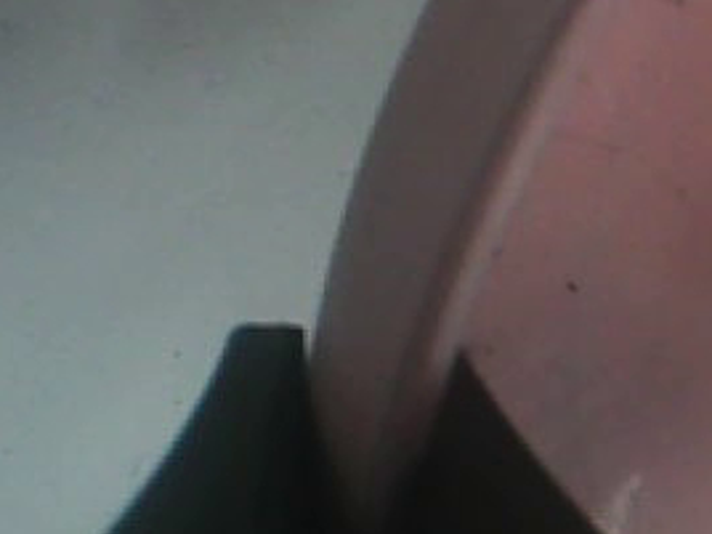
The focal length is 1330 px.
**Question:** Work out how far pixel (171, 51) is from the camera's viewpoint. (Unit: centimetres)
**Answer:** 20.5 cm.

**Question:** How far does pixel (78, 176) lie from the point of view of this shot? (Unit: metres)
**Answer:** 0.207 m.

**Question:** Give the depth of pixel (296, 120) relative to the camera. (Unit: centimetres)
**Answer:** 22.3 cm.

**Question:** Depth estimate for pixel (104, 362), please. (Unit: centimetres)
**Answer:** 22.5 cm.

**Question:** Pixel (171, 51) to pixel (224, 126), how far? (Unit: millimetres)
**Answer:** 17 mm.

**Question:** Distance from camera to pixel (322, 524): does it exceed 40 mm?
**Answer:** Yes.

